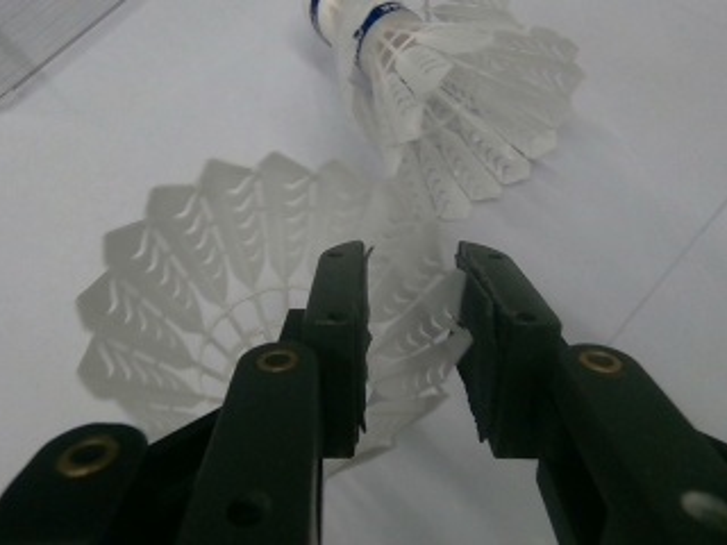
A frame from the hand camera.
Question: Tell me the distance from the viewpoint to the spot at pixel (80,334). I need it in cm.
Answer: About 17.1 cm.

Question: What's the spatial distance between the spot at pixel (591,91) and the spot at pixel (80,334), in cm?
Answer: The distance is about 19.8 cm.

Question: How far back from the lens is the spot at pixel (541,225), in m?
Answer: About 0.158 m from the camera.

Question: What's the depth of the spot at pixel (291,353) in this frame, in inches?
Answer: 2.9 in or so.

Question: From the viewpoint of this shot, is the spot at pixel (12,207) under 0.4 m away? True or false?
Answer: true

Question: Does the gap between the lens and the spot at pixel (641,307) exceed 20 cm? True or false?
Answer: false

